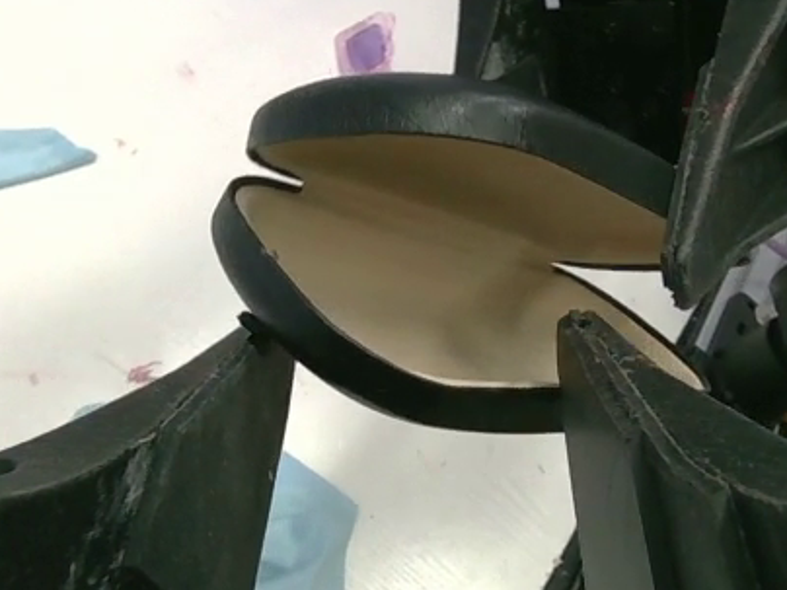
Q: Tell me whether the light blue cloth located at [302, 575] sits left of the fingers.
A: yes
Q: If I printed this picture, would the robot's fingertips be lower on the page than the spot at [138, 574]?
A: no
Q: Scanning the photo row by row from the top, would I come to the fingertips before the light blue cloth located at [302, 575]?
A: yes
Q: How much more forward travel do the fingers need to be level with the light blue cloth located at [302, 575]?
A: 26 millimetres
